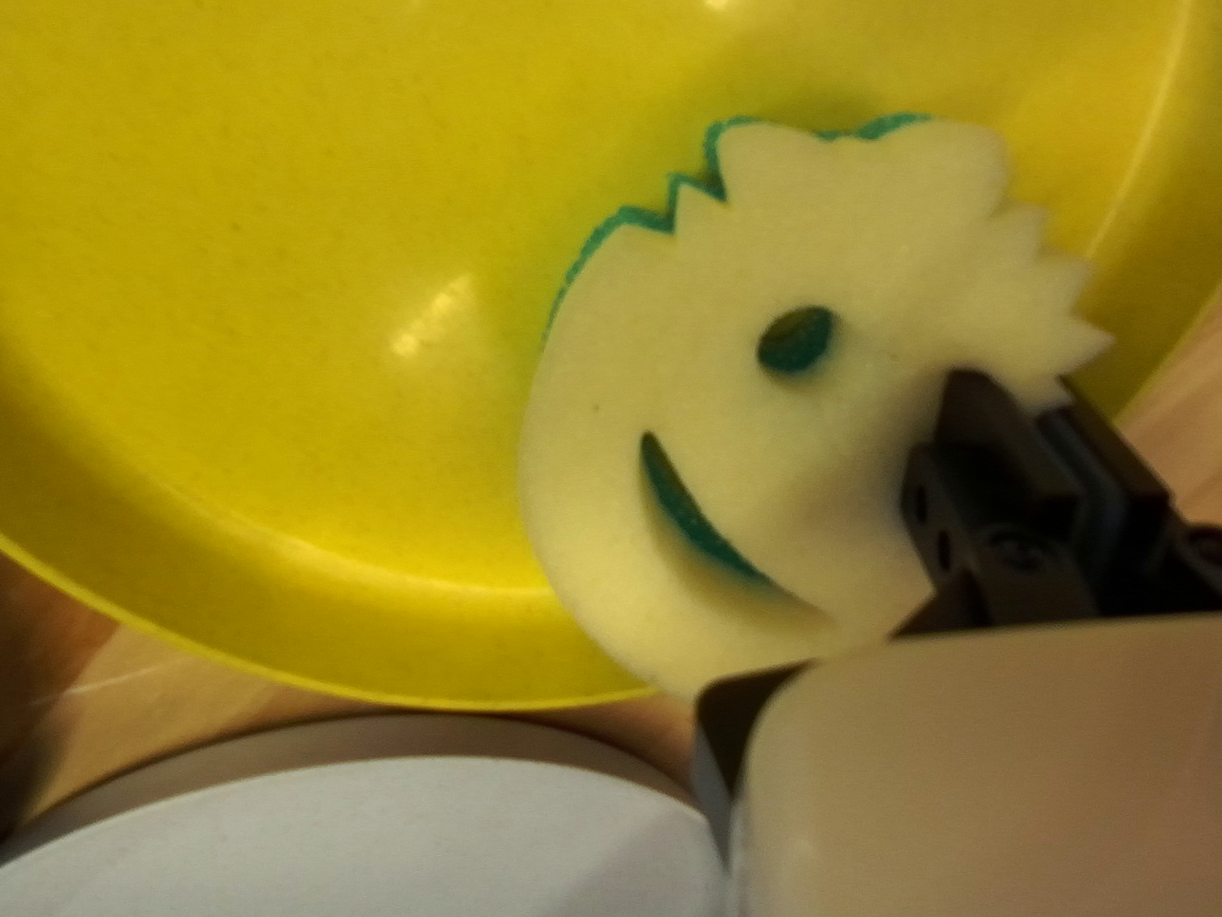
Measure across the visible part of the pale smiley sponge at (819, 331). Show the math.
Actual size ≈ 10.4 cm
Edge pixels: (600, 644), (966, 123)
Size in the image = √((966 - 600)² + (644 - 123)²) = 637 px
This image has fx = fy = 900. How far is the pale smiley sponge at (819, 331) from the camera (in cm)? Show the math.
Distance = focal length × actual size / size in the image = 900 × 10.4 / 637 = 14.7 cm
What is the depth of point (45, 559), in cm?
15.3
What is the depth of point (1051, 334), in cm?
14.4
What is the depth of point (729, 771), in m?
0.09
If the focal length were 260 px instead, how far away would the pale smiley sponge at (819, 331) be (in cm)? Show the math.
Distance = focal length × actual size / size in the image = 260 × 10.4 / 637 = 4.2 cm
